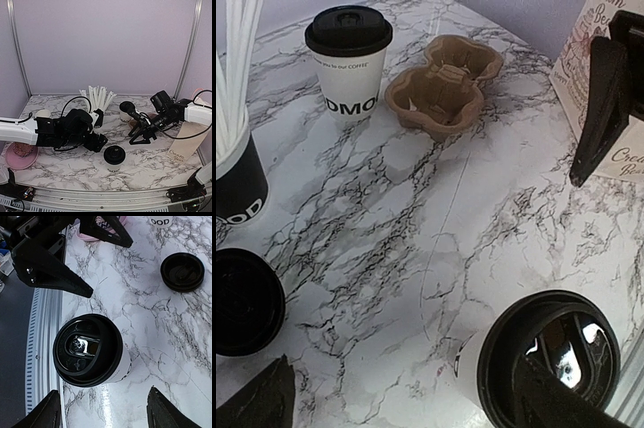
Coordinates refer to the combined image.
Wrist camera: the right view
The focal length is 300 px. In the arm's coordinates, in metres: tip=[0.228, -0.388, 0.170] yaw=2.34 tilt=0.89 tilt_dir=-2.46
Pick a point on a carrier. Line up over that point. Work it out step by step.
Carrier: pixel (444, 85)
Spot straight below the gripper: (386, 366)
Error right in the picture ≈ 0.068 m
Error up in the picture ≈ 0.306 m
Picture right, in the arm's axes = (cos(yaw), sin(yaw)) = (cos(2.34), sin(2.34)) = (-0.696, 0.718)
Picture up, in the arm's axes = (-sin(yaw), cos(yaw)) = (-0.718, -0.696)
Move = error right * picture right + error up * picture up = 0.068 * (-0.696, 0.718) + 0.306 * (-0.718, -0.696) = (-0.267, -0.164) m
New position = tip + move = (0.228, -0.388) + (-0.267, -0.164) = (-0.039, -0.552) m
Distance to move = sqrt((-0.267)^2 + (-0.164)^2) = 0.313 m
Lined up to begin with (within 0.02 m)? 0.313 >= 0.02, so no
